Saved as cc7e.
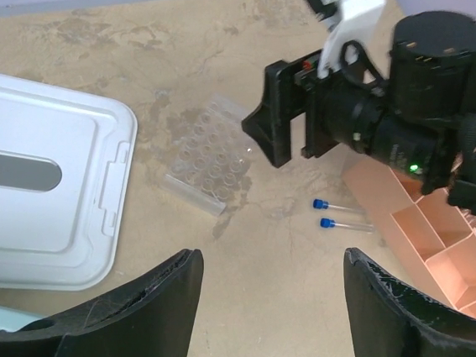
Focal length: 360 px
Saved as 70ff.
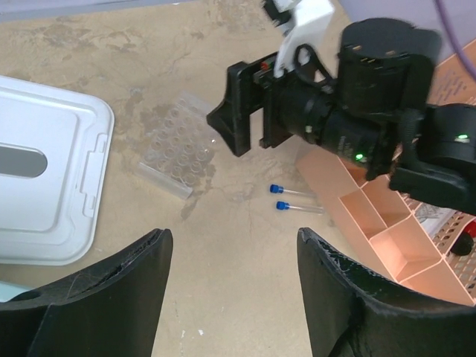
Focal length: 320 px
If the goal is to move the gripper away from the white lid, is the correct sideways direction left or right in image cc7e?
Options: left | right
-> right
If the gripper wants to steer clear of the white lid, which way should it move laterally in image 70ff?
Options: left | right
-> right
